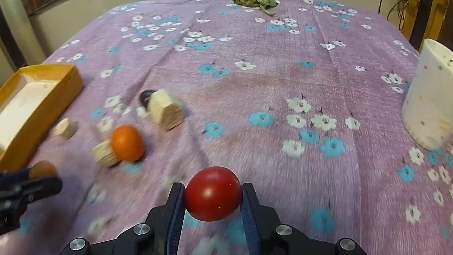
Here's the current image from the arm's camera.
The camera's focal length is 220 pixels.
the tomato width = 3.0 cm
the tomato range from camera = 10.3 cm
